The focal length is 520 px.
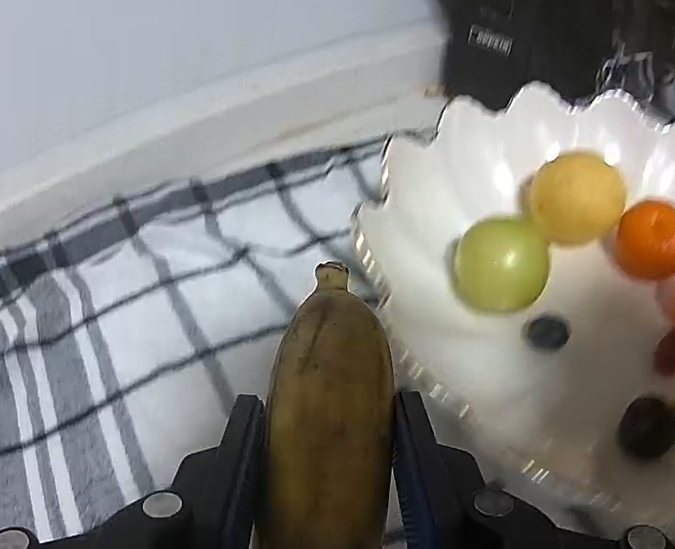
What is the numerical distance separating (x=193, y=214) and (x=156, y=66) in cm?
11.2

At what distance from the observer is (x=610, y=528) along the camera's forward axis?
18.1 centimetres

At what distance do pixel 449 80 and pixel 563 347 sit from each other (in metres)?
0.283

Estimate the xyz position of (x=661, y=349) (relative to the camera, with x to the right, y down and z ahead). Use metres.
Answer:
(0.163, 0.037, 0.221)

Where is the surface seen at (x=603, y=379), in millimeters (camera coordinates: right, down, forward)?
(133, 52, 229)

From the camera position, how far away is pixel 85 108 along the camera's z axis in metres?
0.317

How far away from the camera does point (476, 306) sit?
0.818 feet

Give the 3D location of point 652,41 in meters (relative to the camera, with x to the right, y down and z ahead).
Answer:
(0.330, -0.242, 0.425)

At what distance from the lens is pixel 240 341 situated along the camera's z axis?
26.7 cm

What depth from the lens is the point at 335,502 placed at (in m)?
0.093

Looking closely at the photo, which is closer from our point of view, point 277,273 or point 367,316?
point 367,316

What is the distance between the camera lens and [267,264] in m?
0.306

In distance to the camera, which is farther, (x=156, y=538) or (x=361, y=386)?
(x=361, y=386)

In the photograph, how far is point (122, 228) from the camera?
32.6cm

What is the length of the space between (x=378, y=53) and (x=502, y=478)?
35.1 centimetres

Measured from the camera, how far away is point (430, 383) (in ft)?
0.561

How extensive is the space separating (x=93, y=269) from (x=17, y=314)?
6.0 centimetres

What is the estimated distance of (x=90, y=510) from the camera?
0.201 m

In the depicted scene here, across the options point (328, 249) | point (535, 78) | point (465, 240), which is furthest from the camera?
point (535, 78)

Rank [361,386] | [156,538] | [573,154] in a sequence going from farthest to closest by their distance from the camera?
1. [573,154]
2. [361,386]
3. [156,538]

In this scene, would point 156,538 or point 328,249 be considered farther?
point 328,249

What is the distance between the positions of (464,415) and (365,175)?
8.97 inches

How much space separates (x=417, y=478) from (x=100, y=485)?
0.610ft
